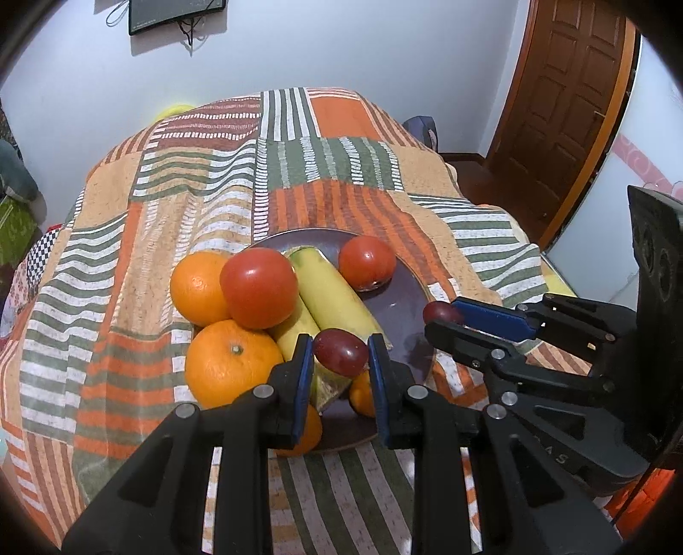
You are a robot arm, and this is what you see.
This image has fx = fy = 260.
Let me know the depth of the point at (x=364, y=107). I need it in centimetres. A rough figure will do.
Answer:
49
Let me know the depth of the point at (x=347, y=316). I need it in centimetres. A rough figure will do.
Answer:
18
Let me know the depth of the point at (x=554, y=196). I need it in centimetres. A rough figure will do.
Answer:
134
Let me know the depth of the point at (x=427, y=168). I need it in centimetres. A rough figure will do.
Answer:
42
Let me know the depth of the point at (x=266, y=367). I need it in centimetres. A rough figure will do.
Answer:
14
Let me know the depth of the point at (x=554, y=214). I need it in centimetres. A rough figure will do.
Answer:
138
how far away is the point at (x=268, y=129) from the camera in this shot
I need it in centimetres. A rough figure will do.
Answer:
38
